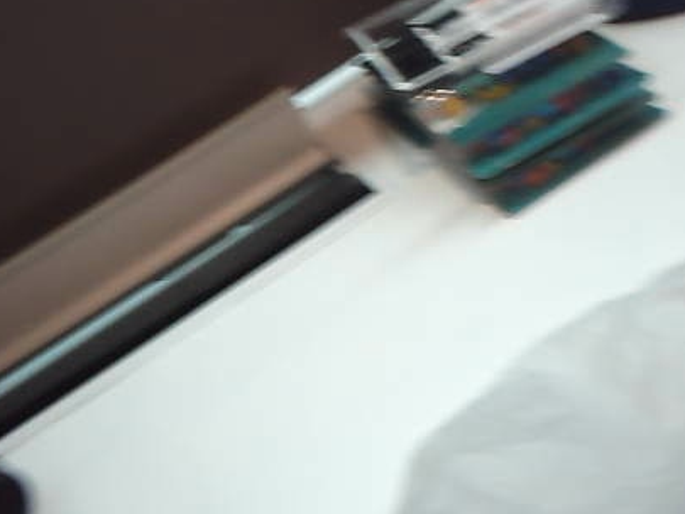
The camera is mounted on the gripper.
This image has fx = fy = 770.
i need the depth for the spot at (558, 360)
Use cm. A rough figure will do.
Looks like 34 centimeters.
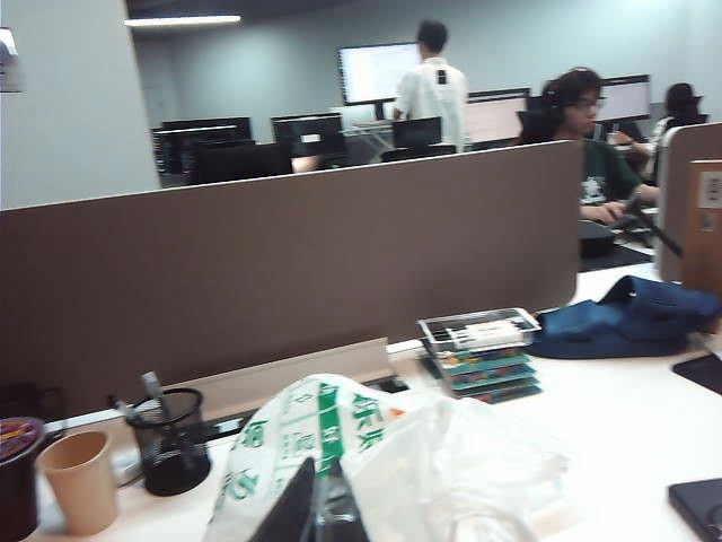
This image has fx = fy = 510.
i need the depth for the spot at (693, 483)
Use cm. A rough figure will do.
Looks like 53 centimeters.
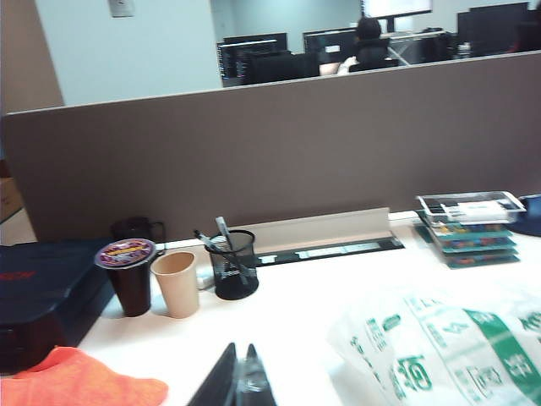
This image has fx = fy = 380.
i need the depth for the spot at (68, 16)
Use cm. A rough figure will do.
Looks like 177 centimeters.
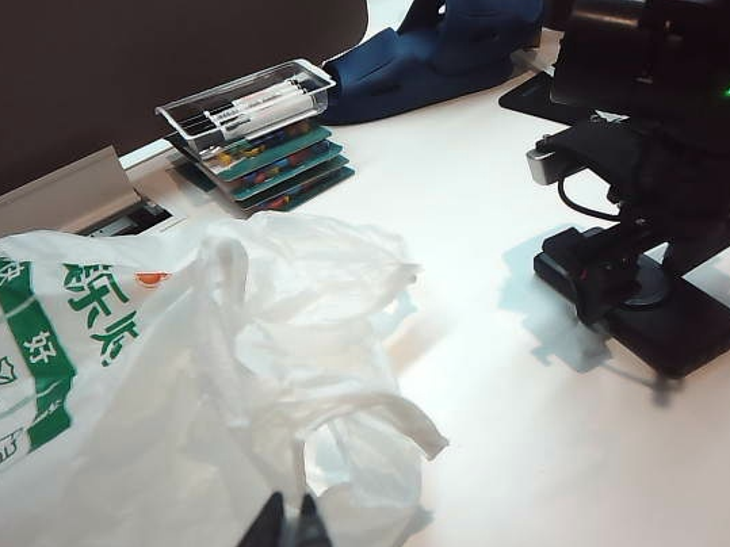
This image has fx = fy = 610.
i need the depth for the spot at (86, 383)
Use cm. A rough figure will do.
Looks like 28 centimeters.
